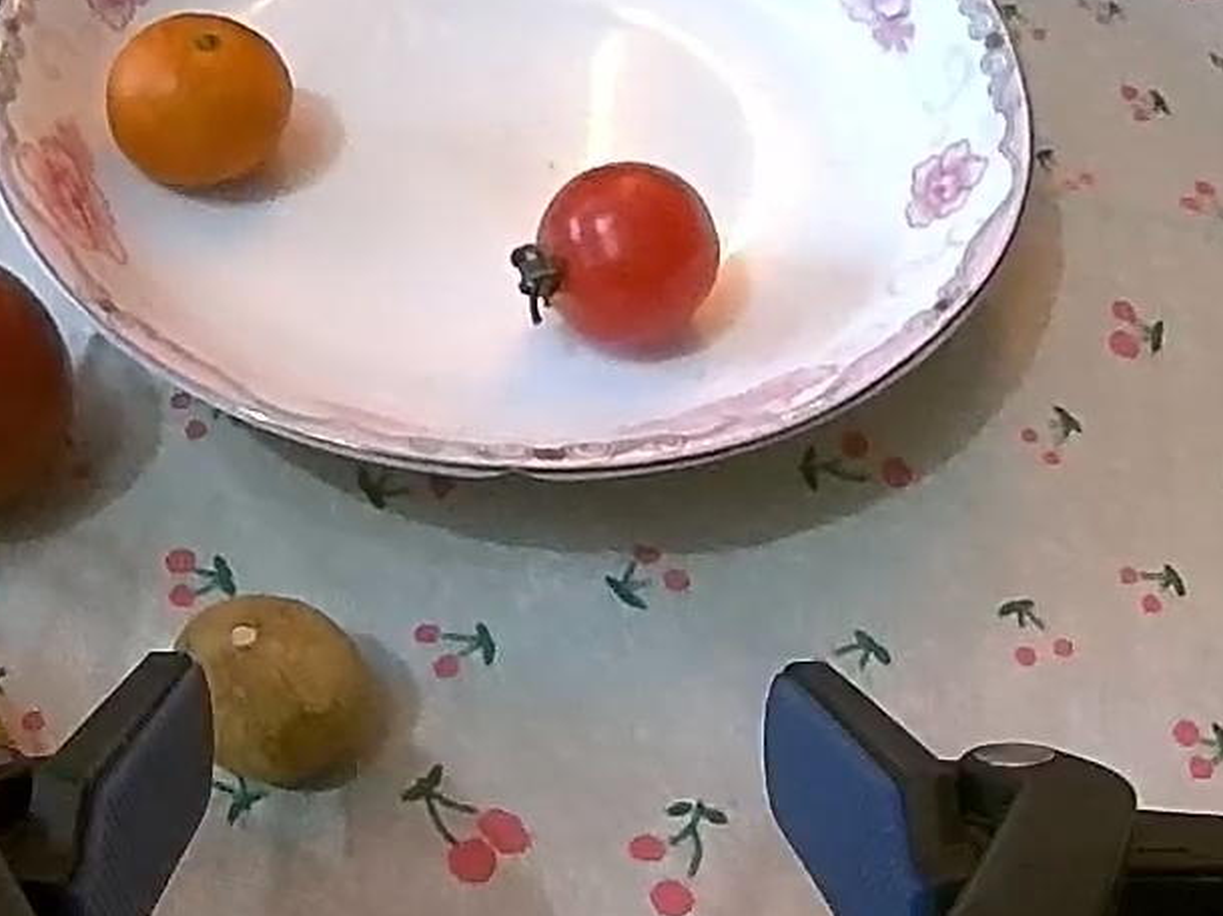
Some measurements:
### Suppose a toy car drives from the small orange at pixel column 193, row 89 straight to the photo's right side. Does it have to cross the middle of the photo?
yes

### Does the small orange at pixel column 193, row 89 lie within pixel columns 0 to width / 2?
yes

